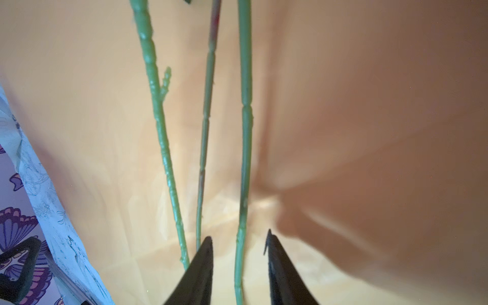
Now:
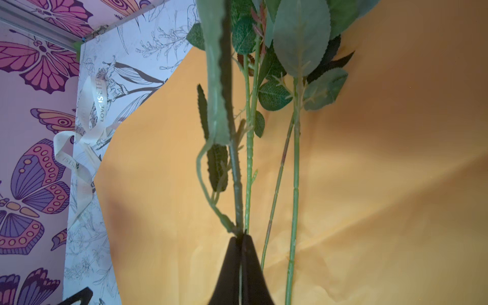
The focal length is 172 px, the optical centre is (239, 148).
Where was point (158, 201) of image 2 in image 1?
[79, 137]
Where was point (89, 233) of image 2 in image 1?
[35, 175]
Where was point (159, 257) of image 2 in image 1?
[99, 204]
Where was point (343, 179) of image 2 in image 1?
[350, 82]
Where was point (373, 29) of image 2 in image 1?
out of view
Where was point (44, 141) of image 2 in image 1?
out of view
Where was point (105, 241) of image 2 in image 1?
[51, 184]
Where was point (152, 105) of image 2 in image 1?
out of view
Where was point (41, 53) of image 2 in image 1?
out of view
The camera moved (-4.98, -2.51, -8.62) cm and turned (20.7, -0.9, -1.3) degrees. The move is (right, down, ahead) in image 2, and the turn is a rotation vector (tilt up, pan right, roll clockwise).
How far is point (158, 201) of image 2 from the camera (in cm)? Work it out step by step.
In image 1: (79, 137)
Lens distortion: small
Corrected for the turn = (79, 137) rotated by (-20.7, 0.9, 1.3) degrees = (77, 197)
Parallax in x = 77 - 158 = -81 px
Pixels from centre = 77 - 239 = -162 px
Depth = (focal length * move right - pixels from centre * move ahead) / parallax = (172 * (-4.98) - (-162) * (-8.62)) / (-81) = (-856.56 - 1396.44) / (-81) = -2253 / (-81) = 27.8 cm
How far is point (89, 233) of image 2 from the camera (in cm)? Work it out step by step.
In image 1: (35, 175)
Lens distortion: small
Corrected for the turn = (35, 175) rotated by (-20.7, 0.9, 1.3) degrees = (15, 239)
Parallax in x = 15 - 89 = -74 px
Pixels from centre = 15 - 239 = -224 px
Depth = (focal length * move right - pixels from centre * move ahead) / parallax = (172 * (-4.98) - (-224) * (-8.62)) / (-74) = (-856.56 - 1930.88) / (-74) = -2787.44 / (-74) = 37.7 cm
